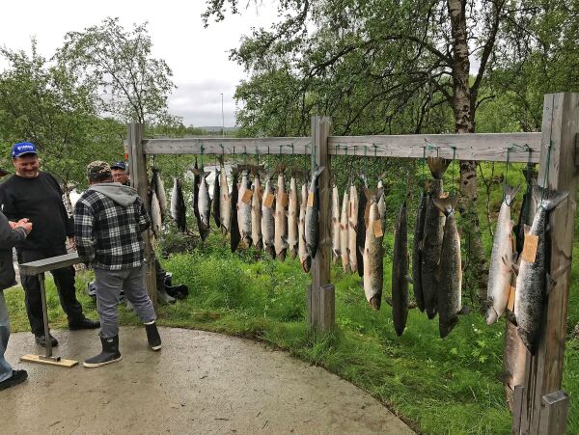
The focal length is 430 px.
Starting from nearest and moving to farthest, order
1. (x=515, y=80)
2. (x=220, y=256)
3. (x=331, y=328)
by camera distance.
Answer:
(x=331, y=328)
(x=515, y=80)
(x=220, y=256)

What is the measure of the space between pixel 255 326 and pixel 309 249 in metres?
1.55

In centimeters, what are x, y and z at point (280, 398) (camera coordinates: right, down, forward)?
(-8, 159, 378)

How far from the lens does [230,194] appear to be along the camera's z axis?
4.76 m

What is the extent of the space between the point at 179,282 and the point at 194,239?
678cm

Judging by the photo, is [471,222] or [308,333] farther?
[471,222]

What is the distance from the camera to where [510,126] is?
12.1m

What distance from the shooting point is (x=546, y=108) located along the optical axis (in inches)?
98.1

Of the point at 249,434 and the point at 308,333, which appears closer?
the point at 249,434

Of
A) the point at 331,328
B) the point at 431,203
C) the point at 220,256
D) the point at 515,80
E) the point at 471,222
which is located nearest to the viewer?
the point at 431,203

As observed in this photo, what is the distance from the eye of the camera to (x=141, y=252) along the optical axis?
4.50m

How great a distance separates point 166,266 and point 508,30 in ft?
24.0

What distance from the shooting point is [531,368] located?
267 cm

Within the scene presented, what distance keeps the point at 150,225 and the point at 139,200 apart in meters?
0.39

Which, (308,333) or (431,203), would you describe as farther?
(308,333)

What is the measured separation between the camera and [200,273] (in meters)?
6.87

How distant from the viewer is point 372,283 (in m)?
3.47

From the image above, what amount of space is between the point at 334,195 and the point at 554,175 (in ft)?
5.86

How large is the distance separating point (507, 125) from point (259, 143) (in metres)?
11.3

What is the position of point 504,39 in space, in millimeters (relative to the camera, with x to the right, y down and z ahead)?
(3856, -3206, 7758)

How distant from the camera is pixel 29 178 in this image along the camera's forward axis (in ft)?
15.5

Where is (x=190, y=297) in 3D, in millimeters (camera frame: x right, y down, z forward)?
(-1464, 1186, 6395)

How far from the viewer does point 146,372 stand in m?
4.26
